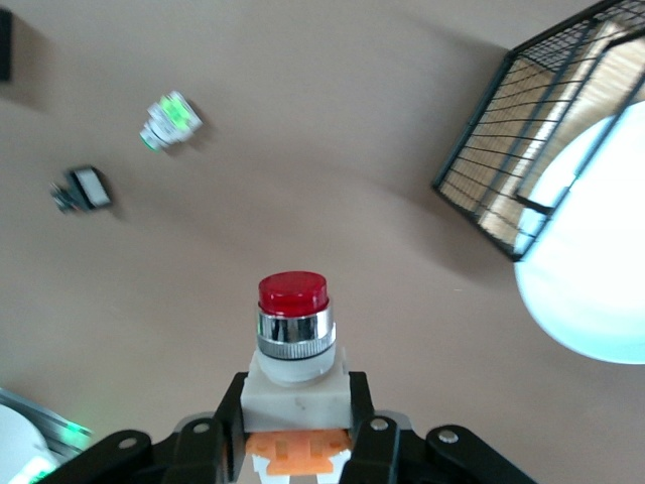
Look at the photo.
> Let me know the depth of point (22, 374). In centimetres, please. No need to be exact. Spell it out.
Fifty-seven centimetres
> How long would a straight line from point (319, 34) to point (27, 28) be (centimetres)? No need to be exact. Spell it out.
Thirty-two centimetres
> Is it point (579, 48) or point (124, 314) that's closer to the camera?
Point (579, 48)
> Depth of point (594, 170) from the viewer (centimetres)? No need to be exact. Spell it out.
Twenty-six centimetres
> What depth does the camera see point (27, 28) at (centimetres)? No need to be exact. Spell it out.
Forty-two centimetres
